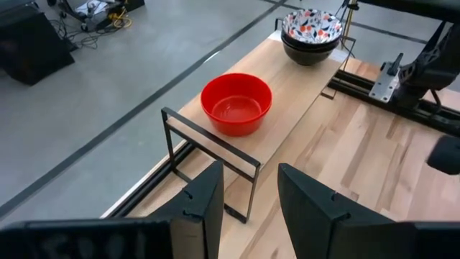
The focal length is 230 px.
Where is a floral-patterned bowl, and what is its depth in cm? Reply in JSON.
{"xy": [312, 26], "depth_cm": 48.9}
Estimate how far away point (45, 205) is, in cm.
137.4
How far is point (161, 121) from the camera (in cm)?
174.5
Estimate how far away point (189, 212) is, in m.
0.062
